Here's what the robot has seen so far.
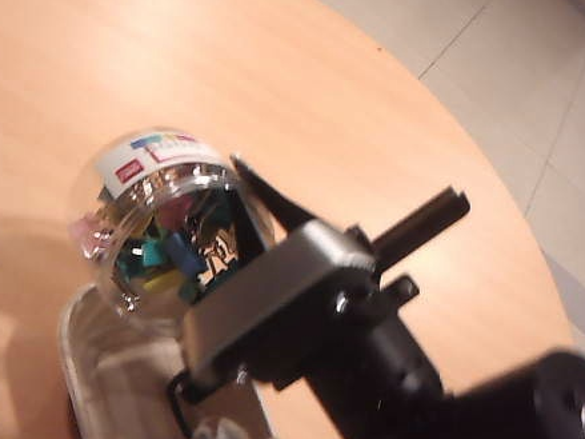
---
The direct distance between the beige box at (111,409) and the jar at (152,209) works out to 0.161 metres.
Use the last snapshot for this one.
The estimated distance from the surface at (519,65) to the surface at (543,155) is 0.543 metres.
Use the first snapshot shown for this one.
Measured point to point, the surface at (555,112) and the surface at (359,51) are 2.077 metres apart.
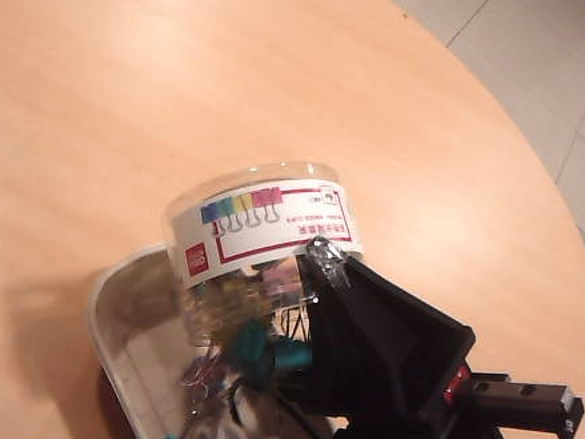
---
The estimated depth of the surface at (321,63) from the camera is 0.654 metres.
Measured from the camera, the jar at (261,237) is 0.277 metres away.
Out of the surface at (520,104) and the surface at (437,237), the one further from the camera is the surface at (520,104).
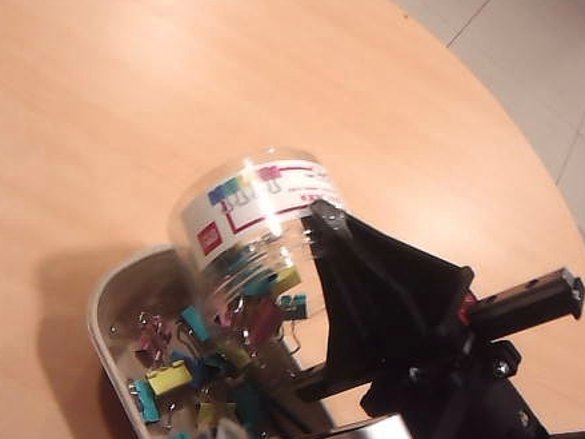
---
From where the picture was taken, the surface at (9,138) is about 0.442 metres away.
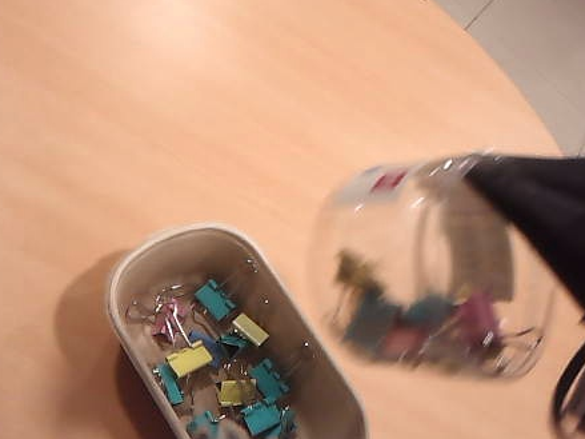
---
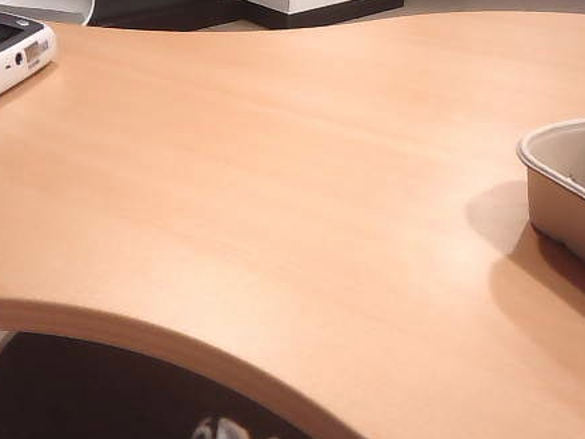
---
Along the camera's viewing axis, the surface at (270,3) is 3.367 metres out.
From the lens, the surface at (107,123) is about 0.515 metres away.
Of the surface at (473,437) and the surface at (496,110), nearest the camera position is the surface at (473,437).
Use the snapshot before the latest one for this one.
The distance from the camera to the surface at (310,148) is 0.552 metres.
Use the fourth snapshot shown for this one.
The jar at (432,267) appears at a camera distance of 0.277 metres.
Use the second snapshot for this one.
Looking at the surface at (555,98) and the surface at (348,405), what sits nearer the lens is the surface at (348,405).
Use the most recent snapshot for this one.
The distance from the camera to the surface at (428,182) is 0.439 metres.
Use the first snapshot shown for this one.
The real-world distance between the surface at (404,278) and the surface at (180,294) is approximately 0.117 metres.
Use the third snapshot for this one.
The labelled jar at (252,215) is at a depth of 0.295 metres.
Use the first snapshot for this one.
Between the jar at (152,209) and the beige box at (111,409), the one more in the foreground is the jar.
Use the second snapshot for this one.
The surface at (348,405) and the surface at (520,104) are 2.028 metres apart.
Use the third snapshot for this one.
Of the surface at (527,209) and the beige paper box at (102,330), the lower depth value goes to the beige paper box at (102,330).
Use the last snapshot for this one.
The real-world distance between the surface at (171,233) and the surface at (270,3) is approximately 3.227 metres.
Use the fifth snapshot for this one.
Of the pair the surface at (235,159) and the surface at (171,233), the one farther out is the surface at (235,159).
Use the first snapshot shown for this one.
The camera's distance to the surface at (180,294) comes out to 0.317 metres.
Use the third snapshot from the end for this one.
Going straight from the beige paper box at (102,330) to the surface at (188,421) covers 0.084 metres.
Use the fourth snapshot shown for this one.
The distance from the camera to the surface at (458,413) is 0.482 metres.
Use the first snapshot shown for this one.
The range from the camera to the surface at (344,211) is 0.600 metres.
